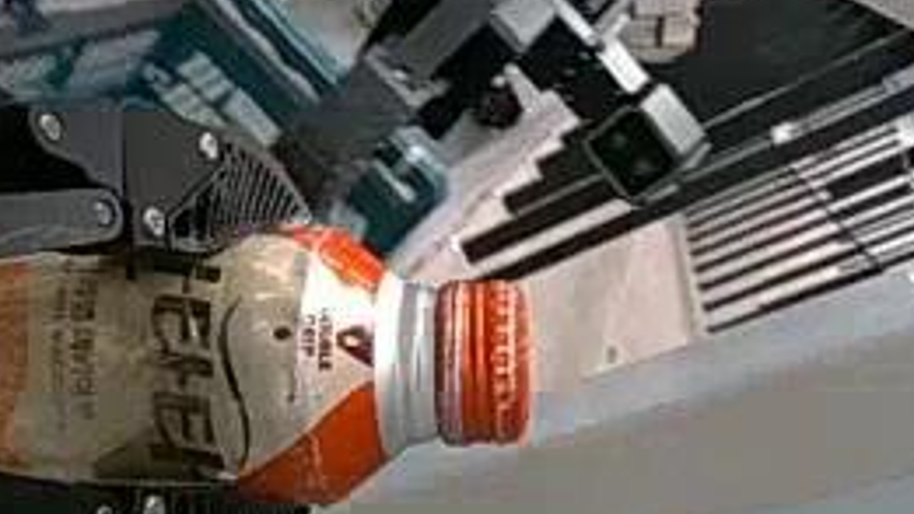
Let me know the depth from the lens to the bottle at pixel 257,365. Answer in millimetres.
roughly 128 millimetres

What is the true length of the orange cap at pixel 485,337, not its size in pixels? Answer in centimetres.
roughly 2.9 centimetres

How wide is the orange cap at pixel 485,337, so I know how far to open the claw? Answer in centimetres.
roughly 1.7 centimetres

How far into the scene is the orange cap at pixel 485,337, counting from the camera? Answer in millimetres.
roughly 138 millimetres

